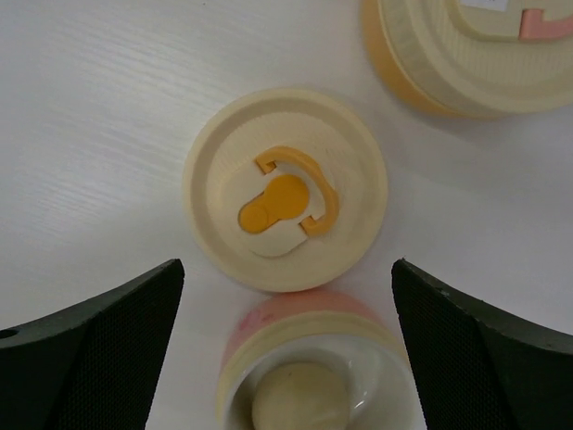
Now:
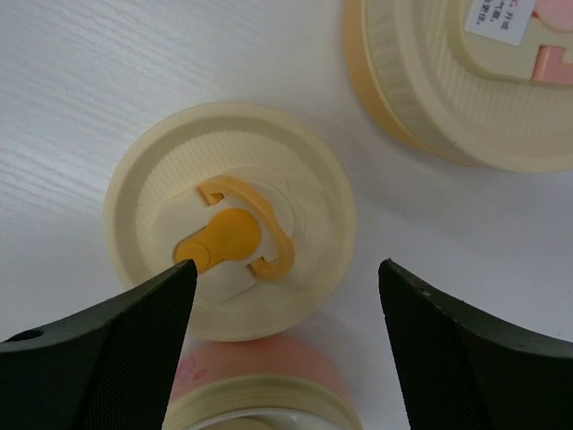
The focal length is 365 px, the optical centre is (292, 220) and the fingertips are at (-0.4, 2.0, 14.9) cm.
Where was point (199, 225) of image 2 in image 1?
[258, 191]
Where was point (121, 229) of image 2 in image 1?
[196, 198]
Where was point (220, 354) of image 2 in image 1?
[281, 302]
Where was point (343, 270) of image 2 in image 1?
[379, 225]
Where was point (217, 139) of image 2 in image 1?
[268, 119]
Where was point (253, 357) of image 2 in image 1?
[310, 300]
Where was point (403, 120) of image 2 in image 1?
[419, 84]
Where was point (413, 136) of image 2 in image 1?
[428, 97]
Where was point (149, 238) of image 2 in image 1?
[218, 205]
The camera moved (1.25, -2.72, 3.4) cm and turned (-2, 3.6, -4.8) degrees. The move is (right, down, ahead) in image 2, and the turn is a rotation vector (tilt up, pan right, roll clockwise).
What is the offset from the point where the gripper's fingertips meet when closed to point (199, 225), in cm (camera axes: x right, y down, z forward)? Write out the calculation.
Same point in image 1: (258, 191)
Lens distortion: small
Corrected for the turn = (258, 191) rotated by (2, -3.6, 4.8) degrees = (238, 174)
Disparity in y = 174 - 225 = -51 px
Pixels from centre = 174 - 220 = -46 px
Depth = (focal length · move down - pixels from centre · move ahead) / disparity = (365 · (-2.72) - (-46) · 3.4) / (-51) = (-992.8 - (-156.4)) / (-51) = -836.4 / (-51) = 16.4 cm
Right of the camera = (x - centre x) · depth / focal length = (199 - 292) · 16.4 / 365 = -4.2 cm
Down from the camera = (y - centre y) · depth / focal length = (225 - 220) · 16.4 / 365 = 0.2 cm
Offset = (right, down, depth) - fingertips = (-4.2, 0.2, 16.4) - (-0.4, 2.0, 14.9) = (-3.8, -1.8, 1.5) cm
Is that point where the fingertips would close? no
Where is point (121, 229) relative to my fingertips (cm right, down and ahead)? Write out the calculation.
Same point in image 1: (196, 198)
Lens distortion: small
Corrected for the turn = (196, 198) rotated by (2, -3.6, 4.8) degrees = (173, 176)
Disparity in y = 176 - 229 = -53 px
Pixels from centre = 176 - 220 = -44 px
Depth = (focal length · move down - pixels from centre · move ahead) / disparity = (365 · (-2.72) - (-44) · 3.4) / (-53) = (-992.8 - (-149.6)) / (-53) = -843.2 / (-53) = 15.9 cm
Right of the camera = (x - centre x) · depth / focal length = (121 - 292) · 15.9 / 365 = -7.4 cm
Down from the camera = (y - centre y) · depth / focal length = (229 - 220) · 15.9 / 365 = 0.4 cm
Offset = (right, down, depth) - fingertips = (-7.4, 0.4, 15.9) - (-0.4, 2.0, 14.9) = (-7.0, -1.6, 1.0) cm
Is that point where the fingertips would close? no
